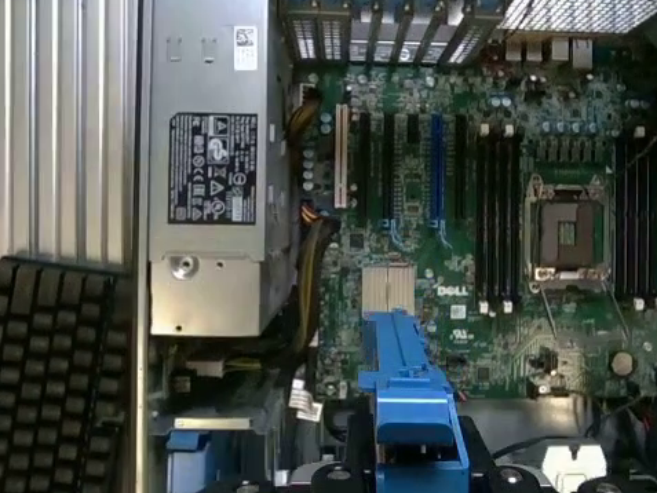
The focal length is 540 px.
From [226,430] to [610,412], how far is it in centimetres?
33.7

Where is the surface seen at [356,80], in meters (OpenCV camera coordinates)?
(0.024, -0.142, 0.458)

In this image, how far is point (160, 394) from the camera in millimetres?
338

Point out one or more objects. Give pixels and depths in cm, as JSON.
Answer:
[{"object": "keyboard", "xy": [32, 409], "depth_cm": 46.2}]

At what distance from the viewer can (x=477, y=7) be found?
13.51 inches

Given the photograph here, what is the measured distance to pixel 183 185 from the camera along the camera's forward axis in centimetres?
31.5

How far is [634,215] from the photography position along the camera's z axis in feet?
1.490

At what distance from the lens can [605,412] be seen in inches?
18.59

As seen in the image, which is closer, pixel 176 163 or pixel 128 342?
pixel 176 163

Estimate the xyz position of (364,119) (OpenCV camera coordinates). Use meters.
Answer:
(0.031, -0.107, 0.452)

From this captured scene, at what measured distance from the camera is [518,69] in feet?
1.481

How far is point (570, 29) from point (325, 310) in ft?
0.993

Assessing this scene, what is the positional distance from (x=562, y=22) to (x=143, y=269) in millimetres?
338

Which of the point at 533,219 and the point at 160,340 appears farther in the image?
the point at 533,219

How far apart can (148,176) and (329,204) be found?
0.578 ft

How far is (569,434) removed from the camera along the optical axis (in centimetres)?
47.4

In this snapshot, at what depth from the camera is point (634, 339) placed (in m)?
0.461

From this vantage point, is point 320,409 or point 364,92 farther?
point 364,92
